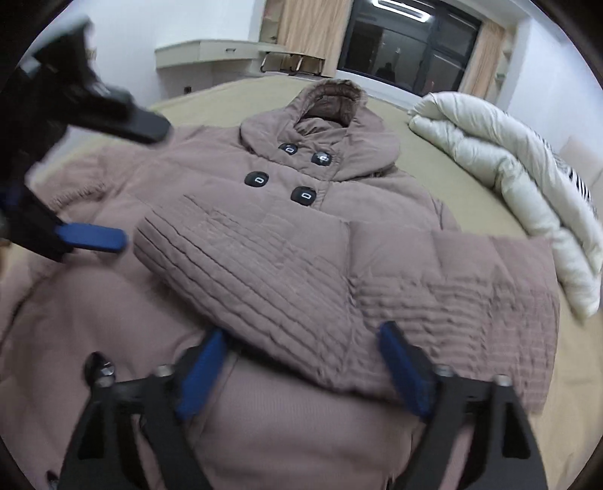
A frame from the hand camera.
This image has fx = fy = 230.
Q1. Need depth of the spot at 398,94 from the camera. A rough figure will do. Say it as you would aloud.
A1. Two hundred thirty-three centimetres

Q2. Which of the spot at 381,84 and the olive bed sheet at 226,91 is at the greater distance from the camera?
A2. The spot at 381,84

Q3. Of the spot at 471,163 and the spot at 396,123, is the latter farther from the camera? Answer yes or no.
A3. Yes

